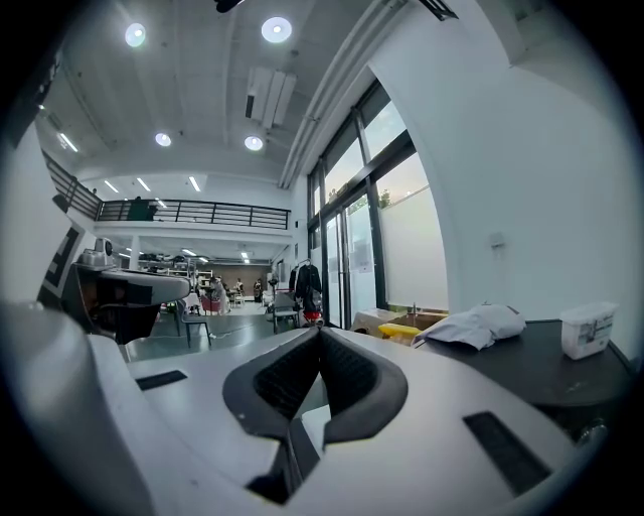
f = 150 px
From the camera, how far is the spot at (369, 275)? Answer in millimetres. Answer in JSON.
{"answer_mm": 2036}
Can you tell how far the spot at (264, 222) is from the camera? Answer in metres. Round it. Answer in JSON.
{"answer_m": 4.89}
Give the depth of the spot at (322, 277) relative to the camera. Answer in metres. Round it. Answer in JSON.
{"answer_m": 3.27}
